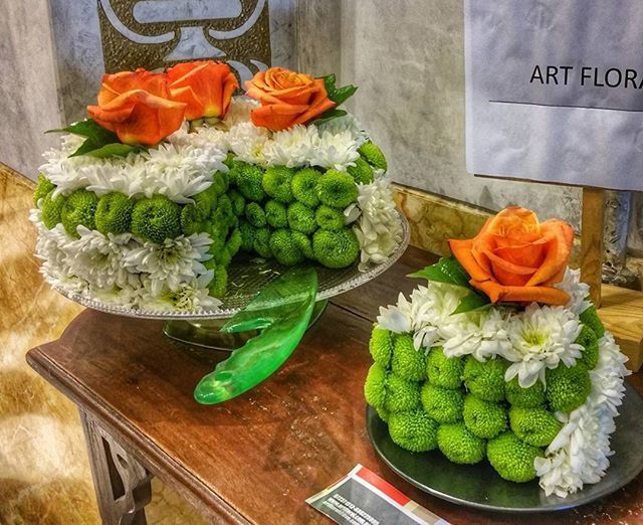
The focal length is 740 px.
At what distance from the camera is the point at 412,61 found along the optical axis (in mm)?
962

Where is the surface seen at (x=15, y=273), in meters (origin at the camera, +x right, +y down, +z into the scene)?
(-0.53, 0.02, 1.27)

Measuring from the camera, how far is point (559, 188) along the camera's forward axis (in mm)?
857

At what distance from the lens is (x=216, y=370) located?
71 centimetres

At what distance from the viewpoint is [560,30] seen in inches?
25.9

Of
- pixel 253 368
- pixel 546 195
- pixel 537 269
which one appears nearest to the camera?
pixel 537 269

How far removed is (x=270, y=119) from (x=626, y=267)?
42cm

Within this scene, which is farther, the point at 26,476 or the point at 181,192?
the point at 26,476

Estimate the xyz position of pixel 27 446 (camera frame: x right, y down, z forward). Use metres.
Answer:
(-0.58, 0.36, 1.45)

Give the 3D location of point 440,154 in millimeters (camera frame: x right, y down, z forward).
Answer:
(157, -142, 971)

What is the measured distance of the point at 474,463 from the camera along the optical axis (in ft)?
1.86

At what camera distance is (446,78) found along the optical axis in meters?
0.92

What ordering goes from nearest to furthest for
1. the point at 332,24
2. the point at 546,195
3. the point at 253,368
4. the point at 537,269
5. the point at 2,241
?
the point at 537,269 < the point at 253,368 < the point at 546,195 < the point at 332,24 < the point at 2,241

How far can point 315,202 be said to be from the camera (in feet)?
2.54

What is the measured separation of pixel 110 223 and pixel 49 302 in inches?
22.9

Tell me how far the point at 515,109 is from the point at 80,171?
1.37 ft

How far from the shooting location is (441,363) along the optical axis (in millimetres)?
550

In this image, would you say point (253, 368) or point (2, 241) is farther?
point (2, 241)

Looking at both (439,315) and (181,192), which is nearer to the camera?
(439,315)

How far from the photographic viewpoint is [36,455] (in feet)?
4.71

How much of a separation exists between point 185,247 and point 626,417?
1.39ft

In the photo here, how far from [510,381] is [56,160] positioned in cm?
49

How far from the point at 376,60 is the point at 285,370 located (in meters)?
0.48
